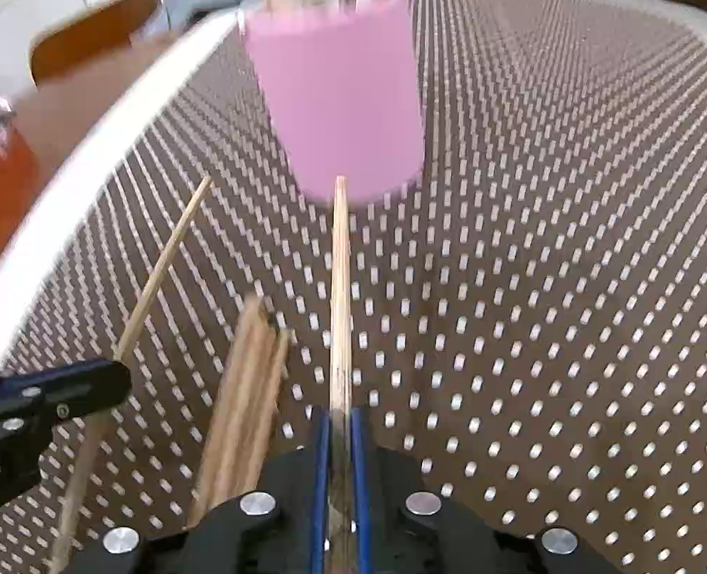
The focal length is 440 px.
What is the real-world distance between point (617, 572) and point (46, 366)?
0.891 ft

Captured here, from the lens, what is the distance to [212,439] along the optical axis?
16.5cm

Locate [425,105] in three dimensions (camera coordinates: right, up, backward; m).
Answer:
(0.050, 0.124, -0.281)

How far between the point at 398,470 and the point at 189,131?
314 mm

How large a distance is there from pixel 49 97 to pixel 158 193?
503 millimetres

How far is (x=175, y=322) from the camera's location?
20.8 centimetres

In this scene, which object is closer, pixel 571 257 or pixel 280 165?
pixel 571 257

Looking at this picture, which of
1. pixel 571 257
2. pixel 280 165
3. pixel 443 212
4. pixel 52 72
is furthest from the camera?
pixel 52 72

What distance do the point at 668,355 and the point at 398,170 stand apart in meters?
0.16

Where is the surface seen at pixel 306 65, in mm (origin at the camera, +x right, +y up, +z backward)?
(-19, 96, -172)

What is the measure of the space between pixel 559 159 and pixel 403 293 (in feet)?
0.43

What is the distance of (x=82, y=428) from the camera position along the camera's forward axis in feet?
0.59

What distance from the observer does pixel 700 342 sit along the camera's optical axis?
153 millimetres

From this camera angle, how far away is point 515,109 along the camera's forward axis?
0.27 meters

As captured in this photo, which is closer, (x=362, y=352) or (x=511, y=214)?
(x=362, y=352)

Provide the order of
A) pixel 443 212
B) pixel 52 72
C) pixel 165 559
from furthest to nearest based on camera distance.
pixel 52 72 > pixel 443 212 > pixel 165 559

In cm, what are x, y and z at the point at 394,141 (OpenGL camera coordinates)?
(2.1, 7.3, -21.2)

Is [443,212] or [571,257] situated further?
[443,212]

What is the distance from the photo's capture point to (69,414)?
0.423ft

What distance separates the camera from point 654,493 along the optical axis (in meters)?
0.12

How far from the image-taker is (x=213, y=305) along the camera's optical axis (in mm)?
210

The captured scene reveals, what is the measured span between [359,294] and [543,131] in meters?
0.16

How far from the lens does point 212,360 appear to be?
0.628 feet
